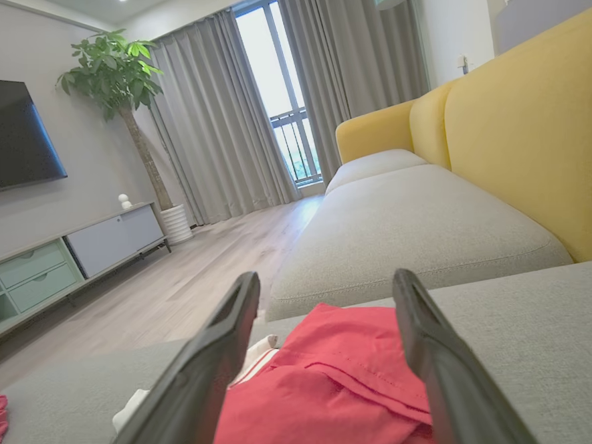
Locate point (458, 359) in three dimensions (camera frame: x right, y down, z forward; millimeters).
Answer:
(36, 30, 67)

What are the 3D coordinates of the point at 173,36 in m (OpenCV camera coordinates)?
(-1.286, -1.956, 3.746)

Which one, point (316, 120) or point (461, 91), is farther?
point (316, 120)

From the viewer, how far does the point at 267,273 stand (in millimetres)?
1779

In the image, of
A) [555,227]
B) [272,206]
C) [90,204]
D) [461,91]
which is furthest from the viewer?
[272,206]

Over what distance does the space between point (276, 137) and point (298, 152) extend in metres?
0.299

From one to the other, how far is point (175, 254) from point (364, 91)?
7.976 ft

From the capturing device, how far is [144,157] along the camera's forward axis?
333.5cm

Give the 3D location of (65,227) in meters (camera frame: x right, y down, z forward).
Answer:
(-1.755, 0.048, 2.621)

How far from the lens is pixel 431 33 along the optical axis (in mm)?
2658

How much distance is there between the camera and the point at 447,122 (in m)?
1.375

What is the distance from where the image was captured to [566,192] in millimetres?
521

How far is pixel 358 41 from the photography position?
334.1cm

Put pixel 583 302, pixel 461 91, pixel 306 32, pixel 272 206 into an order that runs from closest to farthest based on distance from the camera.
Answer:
pixel 583 302
pixel 461 91
pixel 306 32
pixel 272 206

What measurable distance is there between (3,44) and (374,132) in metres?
2.812

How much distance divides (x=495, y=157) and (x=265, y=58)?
3402 millimetres

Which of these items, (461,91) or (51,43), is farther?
(51,43)

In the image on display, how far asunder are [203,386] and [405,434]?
0.584ft

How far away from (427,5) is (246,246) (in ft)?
7.640

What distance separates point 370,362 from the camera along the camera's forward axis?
0.232 metres

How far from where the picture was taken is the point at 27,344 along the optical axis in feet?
6.128

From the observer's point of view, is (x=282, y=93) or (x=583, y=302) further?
(x=282, y=93)

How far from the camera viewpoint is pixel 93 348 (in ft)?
4.993
